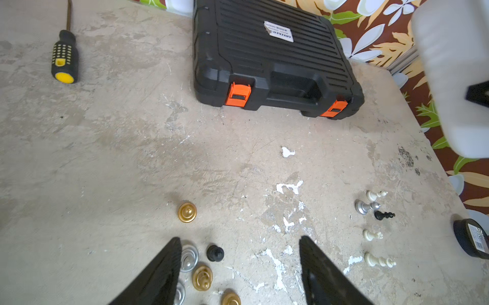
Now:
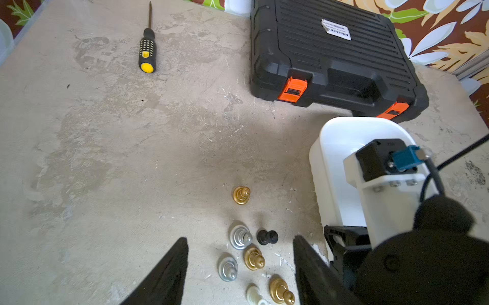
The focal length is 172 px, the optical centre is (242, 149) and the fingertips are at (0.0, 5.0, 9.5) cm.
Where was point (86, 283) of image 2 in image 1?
out of view
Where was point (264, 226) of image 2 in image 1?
[214, 240]
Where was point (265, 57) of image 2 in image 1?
[203, 62]
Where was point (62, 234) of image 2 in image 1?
out of view
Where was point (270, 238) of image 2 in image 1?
[215, 255]
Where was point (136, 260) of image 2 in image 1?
out of view
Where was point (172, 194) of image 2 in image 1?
[104, 223]
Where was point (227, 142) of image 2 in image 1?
[171, 155]
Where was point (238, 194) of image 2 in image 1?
[183, 212]
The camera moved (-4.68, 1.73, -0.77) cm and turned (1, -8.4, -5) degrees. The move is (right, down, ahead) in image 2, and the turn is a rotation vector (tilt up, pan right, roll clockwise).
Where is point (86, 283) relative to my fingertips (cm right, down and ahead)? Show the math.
Same point in image 1: out of view, so can't triangulate
Estimated depth ≈ 18.9 cm
Right of the camera ≈ -17.3 cm
Down from the camera ≈ 13.8 cm
From the fingertips = (right, down, depth) - fingertips = (-17.3, 13.8, 18.9) - (0.0, 5.0, 9.5) = (-17.3, 8.8, 9.4) cm
Between the fingers? no
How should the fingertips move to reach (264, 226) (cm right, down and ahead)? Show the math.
Same point in image 1: (214, 240)
Lens distortion: small
Corrected for the turn = (214, 240) rotated by (-1, 8.4, 5) degrees = (231, 241)
Parallax in x = 231 - 264 = -33 px
Pixels from centre = 231 - 242 = -11 px
Depth = (focal length × move right - pixels from centre × move ahead) / parallax = (172 × (-4.68) - (-11) × (-0.77)) / (-33) = (-804.96 - 8.47) / (-33) = -813.43 / (-33) = 24.6 cm
Right of the camera ≈ 3.1 cm
Down from the camera ≈ 10.3 cm
From the fingertips = (right, down, depth) - fingertips = (3.1, 10.3, 24.6) - (0.0, 5.0, 9.5) = (3.1, 5.3, 15.1) cm
Between the fingers? no
